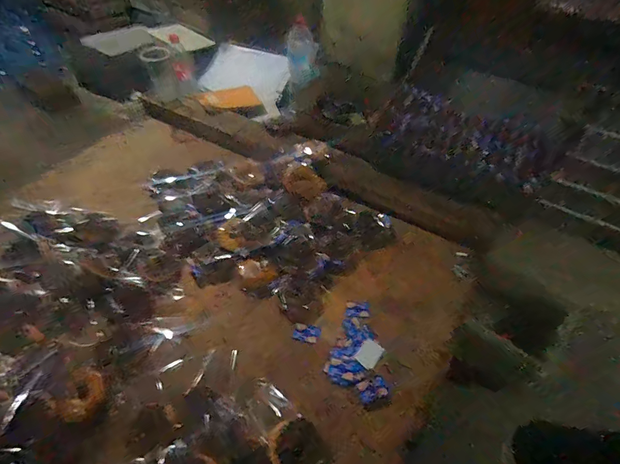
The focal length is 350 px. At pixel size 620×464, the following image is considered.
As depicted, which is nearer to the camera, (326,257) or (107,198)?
(326,257)

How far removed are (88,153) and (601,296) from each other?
124.7 centimetres

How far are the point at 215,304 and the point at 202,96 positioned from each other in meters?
0.778

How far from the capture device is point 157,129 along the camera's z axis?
1.135 m

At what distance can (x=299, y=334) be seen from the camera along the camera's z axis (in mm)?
722

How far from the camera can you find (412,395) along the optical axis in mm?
634

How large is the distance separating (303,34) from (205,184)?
1.742ft

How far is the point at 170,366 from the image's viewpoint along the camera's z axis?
683 mm

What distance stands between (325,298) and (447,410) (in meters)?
0.306

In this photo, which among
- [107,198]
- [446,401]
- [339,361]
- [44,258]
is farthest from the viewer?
[107,198]

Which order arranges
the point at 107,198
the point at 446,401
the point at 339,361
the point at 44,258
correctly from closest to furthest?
the point at 446,401, the point at 339,361, the point at 44,258, the point at 107,198

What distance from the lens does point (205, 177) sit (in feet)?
3.270

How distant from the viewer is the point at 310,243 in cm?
83.0

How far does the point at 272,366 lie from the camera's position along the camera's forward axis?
69.2 cm

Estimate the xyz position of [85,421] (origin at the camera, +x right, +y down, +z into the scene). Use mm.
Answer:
(-383, 324, 599)

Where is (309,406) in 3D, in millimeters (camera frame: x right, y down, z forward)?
(0, 325, 651)

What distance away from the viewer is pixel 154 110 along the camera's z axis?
115.4 cm

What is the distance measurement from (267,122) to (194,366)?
29.06 inches

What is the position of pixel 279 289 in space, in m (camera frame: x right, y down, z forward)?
(-0.067, 0.126, 0.773)

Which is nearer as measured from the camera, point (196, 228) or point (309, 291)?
point (309, 291)

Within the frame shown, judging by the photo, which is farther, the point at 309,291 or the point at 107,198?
the point at 107,198

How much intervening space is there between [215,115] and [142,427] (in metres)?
0.896

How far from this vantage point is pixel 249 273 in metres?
0.796
